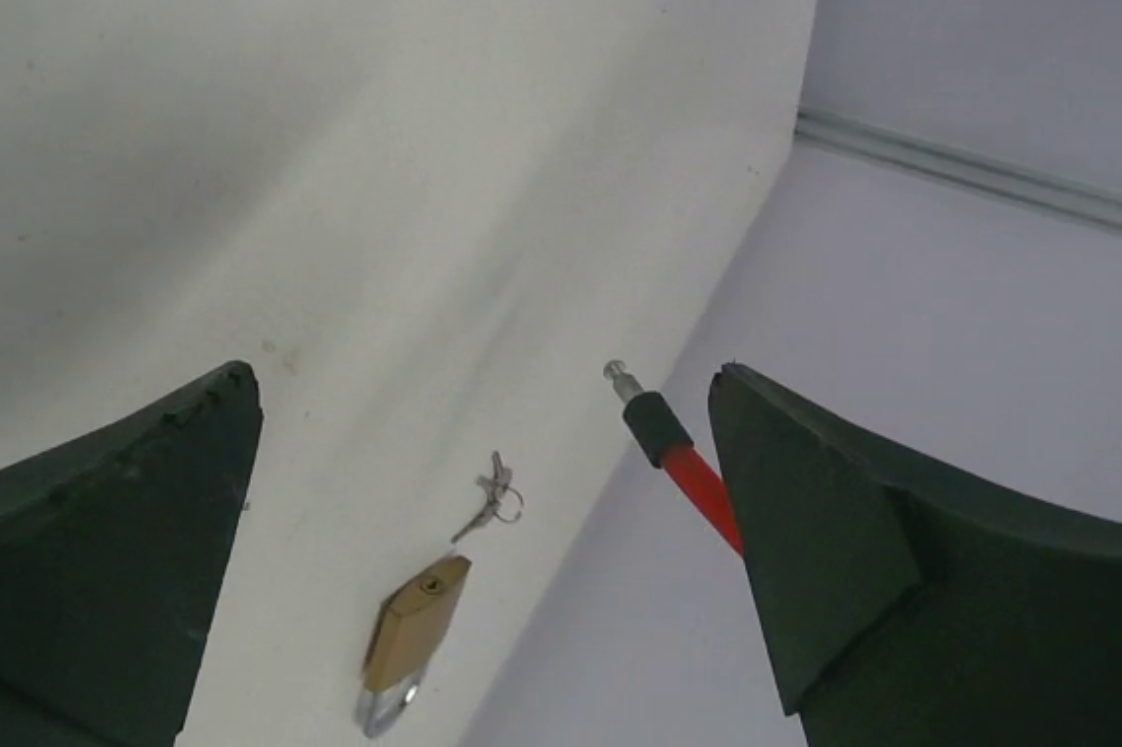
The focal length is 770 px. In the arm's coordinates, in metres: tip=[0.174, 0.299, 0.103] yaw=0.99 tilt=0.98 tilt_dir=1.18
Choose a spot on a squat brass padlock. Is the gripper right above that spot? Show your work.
Squat brass padlock: at (415, 621)
Spot straight below the gripper: (173, 216)
Error right in the image ≈ 0.042 m
Error up in the image ≈ -0.266 m
Image right, in the arm's axes = (cos(yaw), sin(yaw)) = (cos(0.99), sin(0.99)) = (0.549, 0.836)
Image up, in the arm's axes = (-sin(yaw), cos(yaw)) = (-0.836, 0.549)
Move = error right × image right + error up × image up = 0.042 × (0.549, 0.836) + (-0.266) × (-0.836, 0.549) = (0.245, -0.111) m
Goal = tip + move = (0.174, 0.299) + (0.245, -0.111) = (0.419, 0.188) m
Distance to move = √(0.245² + (-0.111)²) = 0.269 m
Lined up (within 0.02 m)? 0.269 ≥ 0.02, so no
